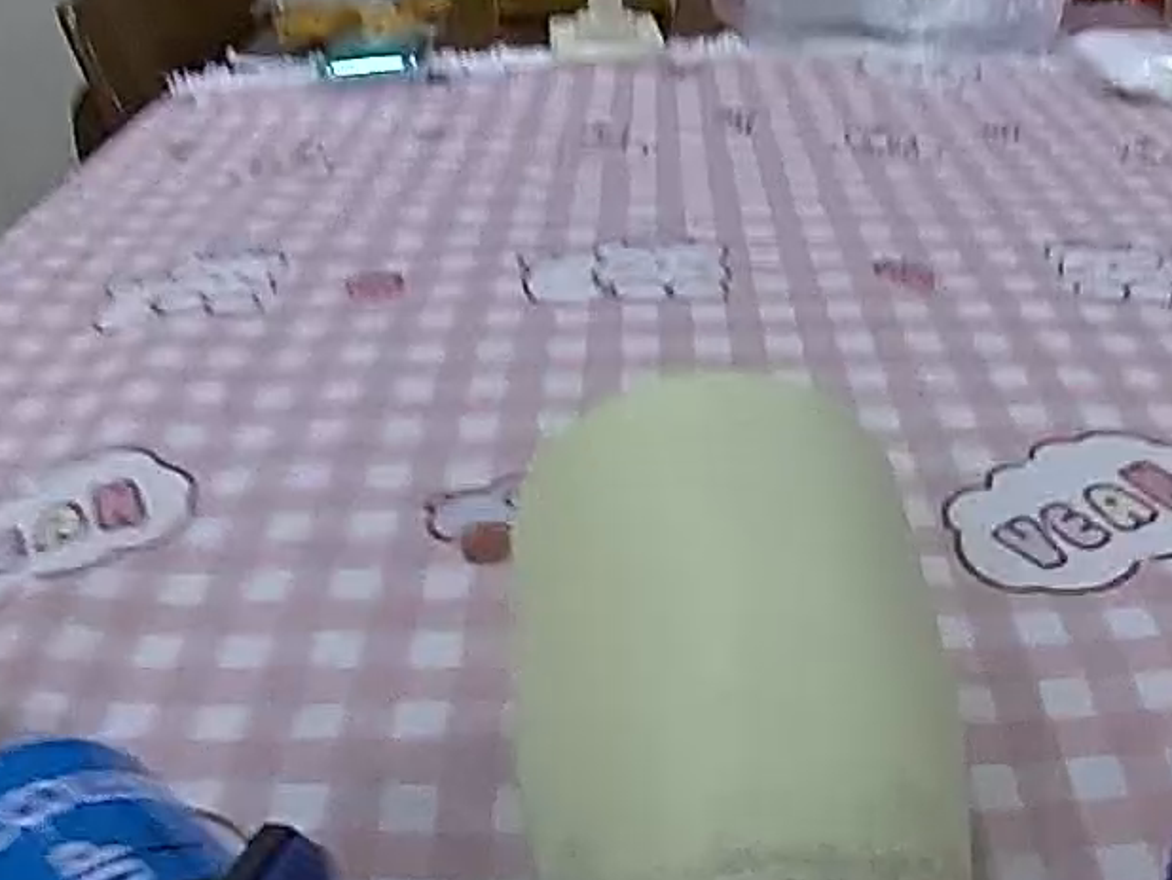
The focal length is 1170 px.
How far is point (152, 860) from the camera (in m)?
0.14
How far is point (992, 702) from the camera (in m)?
0.26
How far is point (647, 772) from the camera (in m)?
0.16
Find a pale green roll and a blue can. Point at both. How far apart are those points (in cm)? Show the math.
Pale green roll: at (738, 750), depth ≈ 15.6 cm
Blue can: at (54, 835), depth ≈ 14.0 cm
Difference across the image ≈ 9.8 cm
Depth difference = 15.6 − 14.0 = 1.6 cm
Distance = √(difference across the image² + depth difference²) = √(9.8² + 1.6²) = 9.9 cm
